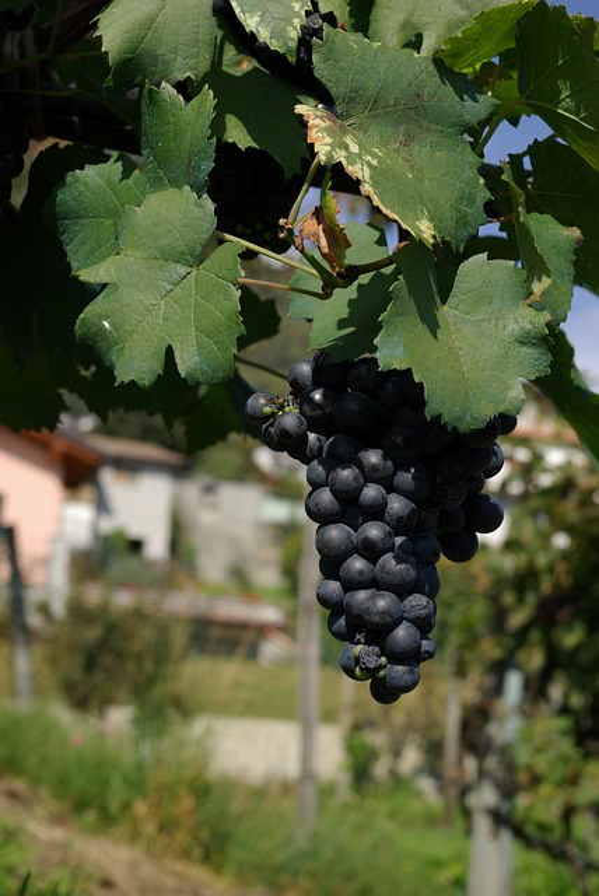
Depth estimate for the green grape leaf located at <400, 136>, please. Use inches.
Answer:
36.4 in
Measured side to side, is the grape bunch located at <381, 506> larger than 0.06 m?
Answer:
yep
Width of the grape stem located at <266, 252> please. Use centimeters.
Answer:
0.3 cm
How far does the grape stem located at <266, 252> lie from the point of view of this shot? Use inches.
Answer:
36.6 in
